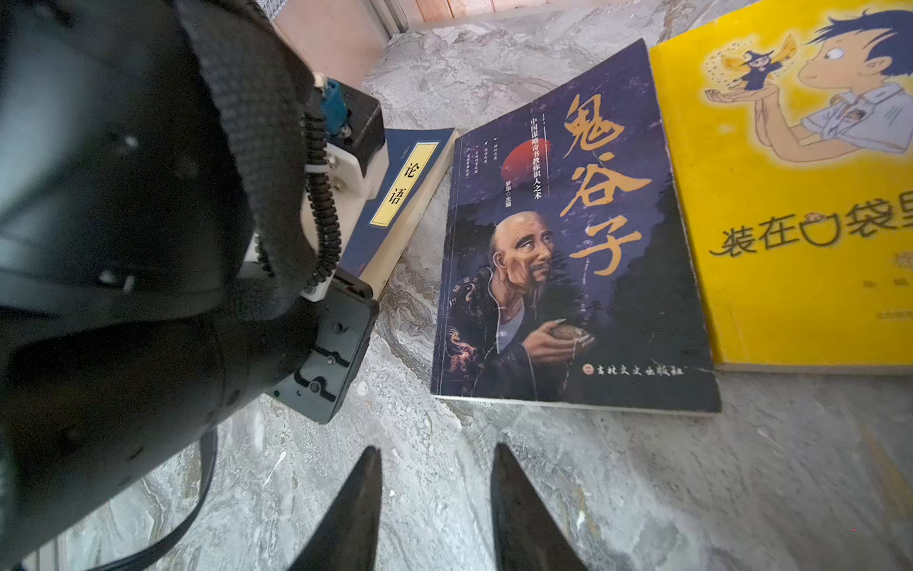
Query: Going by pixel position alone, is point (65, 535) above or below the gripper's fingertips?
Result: Below.
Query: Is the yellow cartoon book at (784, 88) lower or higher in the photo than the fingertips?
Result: Higher.
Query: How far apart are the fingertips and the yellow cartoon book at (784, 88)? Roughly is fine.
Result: 25 cm.
